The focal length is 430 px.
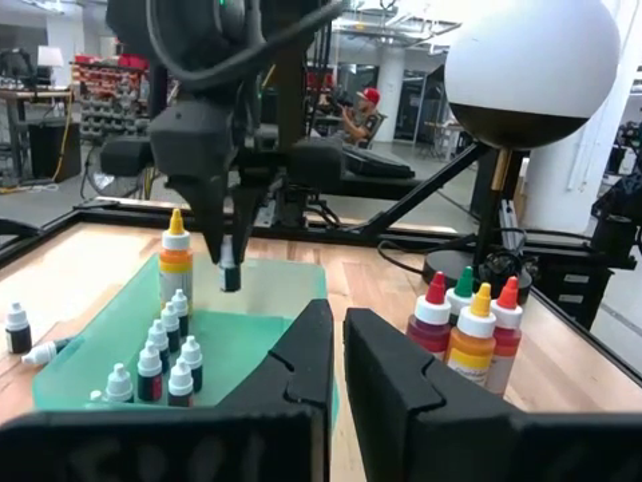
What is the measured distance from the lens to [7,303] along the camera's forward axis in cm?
52.9

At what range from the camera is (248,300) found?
58.7cm

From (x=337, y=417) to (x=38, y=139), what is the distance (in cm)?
411.6

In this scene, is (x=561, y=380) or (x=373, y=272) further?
(x=373, y=272)

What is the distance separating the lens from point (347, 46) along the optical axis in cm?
436.8

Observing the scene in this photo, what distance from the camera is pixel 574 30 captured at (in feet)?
1.97

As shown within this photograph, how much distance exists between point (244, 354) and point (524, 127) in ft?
1.74

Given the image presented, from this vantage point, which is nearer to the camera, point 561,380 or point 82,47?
point 561,380

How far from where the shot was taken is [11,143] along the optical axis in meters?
3.48

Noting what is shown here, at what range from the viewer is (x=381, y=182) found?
71.07 inches

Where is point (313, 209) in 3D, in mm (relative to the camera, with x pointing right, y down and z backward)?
(-19, -75, -1035)

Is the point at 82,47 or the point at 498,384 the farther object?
the point at 82,47

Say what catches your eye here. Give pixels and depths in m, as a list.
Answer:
- taller yellow-orange dropper bottle (175, 261): 0.483 m

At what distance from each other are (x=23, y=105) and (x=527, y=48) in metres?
4.20

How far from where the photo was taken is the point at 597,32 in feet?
1.96

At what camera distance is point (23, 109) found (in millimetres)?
3593

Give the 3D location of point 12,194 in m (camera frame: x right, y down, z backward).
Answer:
(-2.221, -0.333, -3.006)

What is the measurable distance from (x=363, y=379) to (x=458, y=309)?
327 mm
